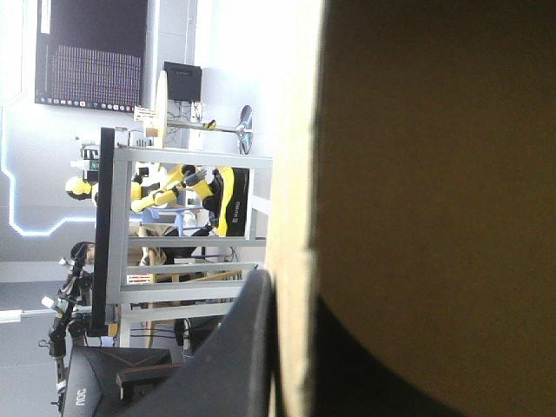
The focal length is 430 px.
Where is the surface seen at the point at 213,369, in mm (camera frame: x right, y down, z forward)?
(-10, 30, 71)

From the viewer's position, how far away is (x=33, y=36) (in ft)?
12.804

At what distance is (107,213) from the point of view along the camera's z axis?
3.718ft

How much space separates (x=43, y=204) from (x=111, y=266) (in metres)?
3.352

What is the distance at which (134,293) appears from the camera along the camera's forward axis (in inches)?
46.16

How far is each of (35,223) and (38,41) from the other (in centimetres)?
166.5

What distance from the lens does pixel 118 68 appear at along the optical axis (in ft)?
13.637

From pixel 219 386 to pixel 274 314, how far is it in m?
0.033

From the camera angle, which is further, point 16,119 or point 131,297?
point 16,119

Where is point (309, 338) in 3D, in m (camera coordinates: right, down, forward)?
(0.007, 0.028, 0.080)

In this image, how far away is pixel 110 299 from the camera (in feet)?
3.785

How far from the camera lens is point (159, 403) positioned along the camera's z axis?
61 millimetres

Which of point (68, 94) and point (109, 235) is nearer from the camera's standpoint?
point (109, 235)

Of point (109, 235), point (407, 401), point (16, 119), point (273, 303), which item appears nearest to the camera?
point (407, 401)

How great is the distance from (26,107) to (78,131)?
0.472 metres

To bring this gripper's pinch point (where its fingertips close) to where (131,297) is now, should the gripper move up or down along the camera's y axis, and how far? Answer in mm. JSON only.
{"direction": "down", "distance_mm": 268}

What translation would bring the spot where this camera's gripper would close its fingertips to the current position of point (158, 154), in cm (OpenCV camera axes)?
(-32.3, -12.3, 107.4)

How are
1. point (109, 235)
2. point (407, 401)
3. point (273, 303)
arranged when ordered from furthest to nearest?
point (109, 235)
point (273, 303)
point (407, 401)

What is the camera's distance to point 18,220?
3.987 metres

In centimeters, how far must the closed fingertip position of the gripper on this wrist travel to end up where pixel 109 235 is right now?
111.5

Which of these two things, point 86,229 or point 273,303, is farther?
point 86,229

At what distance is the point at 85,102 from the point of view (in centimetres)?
408.3

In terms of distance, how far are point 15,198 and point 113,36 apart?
176.0 cm

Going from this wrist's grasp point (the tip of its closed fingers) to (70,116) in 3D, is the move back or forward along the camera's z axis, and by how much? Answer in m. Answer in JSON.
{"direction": "forward", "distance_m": 3.934}

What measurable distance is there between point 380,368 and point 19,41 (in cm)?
463.1

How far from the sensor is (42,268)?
4057 mm

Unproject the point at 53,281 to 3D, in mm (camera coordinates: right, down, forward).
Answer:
(-2088, 889, 4100)
